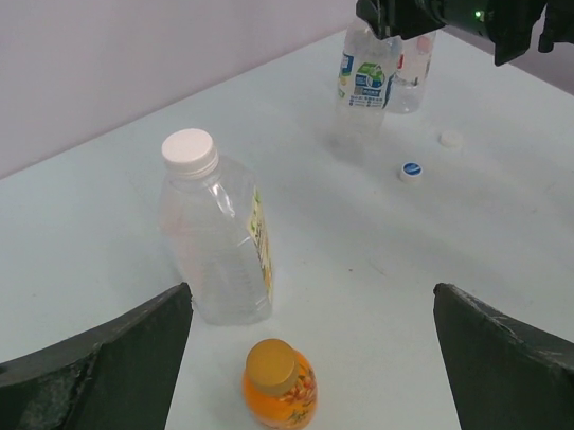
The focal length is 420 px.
If the photo were rotated a quarter turn clockwise, would the white cap @ (190, 153) end up nearer the bottom or top?
top

If this photo were flipped horizontally, left to right, would the white cap @ (190, 153) be on the right or left side of the small orange bottle @ (279, 380)?
right

If rows were numbered upward starting from the bottom edge, which of the small orange bottle @ (279, 380) or the white cap @ (190, 153) would be in a higher-numbered row?
the white cap

